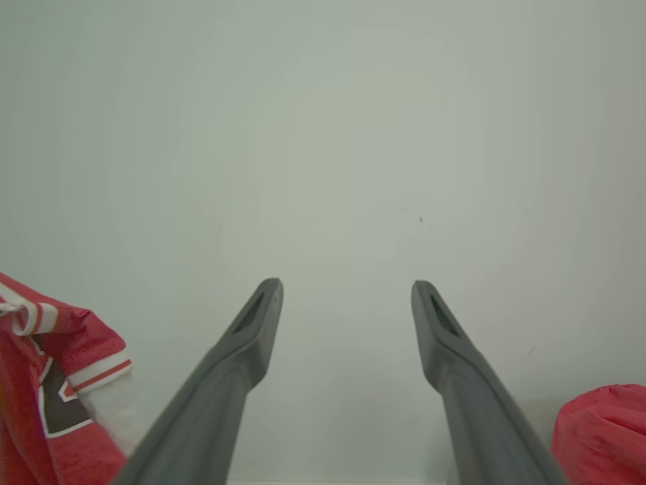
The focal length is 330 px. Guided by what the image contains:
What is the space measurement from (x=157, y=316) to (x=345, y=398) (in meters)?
0.386

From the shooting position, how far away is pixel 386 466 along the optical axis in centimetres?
63.8

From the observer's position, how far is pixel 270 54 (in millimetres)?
518

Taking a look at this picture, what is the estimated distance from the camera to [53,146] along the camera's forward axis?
62.5 centimetres

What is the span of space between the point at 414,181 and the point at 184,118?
398 millimetres

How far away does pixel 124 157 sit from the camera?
1.983ft

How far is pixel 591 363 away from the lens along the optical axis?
535mm

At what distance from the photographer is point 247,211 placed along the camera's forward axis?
1.911ft

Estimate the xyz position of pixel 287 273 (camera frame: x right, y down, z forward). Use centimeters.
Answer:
(-6.2, 5.5, 59.0)

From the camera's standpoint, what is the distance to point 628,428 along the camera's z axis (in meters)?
0.256

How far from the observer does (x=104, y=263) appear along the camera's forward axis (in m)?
0.648

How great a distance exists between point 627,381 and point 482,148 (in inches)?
19.30

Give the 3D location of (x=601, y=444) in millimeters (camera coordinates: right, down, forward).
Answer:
(233, 170, 251)

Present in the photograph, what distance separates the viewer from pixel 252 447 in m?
0.677

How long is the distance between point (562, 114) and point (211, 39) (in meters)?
0.561

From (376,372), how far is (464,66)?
0.534 m

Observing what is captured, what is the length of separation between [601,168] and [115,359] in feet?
2.156

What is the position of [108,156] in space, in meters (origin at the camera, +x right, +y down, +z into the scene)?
(-0.380, -0.152, 0.609)
